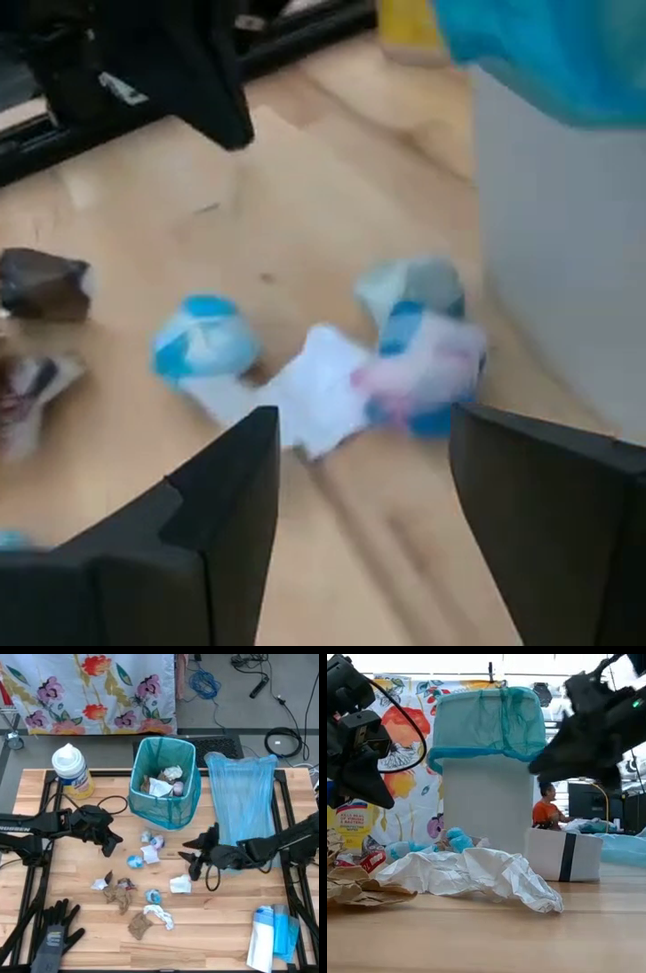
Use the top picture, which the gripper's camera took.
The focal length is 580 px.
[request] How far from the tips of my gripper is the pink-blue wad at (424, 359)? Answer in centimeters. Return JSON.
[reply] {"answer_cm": 12.1}
